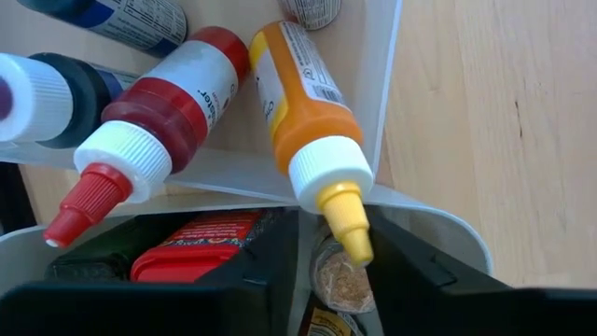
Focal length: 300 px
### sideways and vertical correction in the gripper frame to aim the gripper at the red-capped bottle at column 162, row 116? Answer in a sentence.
Move the gripper 5.9 cm to the left and 3.7 cm up.

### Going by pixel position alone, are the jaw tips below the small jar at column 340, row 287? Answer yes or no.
No.

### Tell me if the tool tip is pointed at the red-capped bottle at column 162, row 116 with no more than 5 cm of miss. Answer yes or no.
No.

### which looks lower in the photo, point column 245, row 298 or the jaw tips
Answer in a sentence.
Point column 245, row 298 is lower in the photo.

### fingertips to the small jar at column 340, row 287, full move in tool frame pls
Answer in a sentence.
Using the gripper's own axes, the move from the fingertips to the small jar at column 340, row 287 is 0.7 cm to the right, 3.6 cm down and 0.8 cm forward.

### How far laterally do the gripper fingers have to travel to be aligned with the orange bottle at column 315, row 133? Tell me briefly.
From here, 0.5 cm to the left.

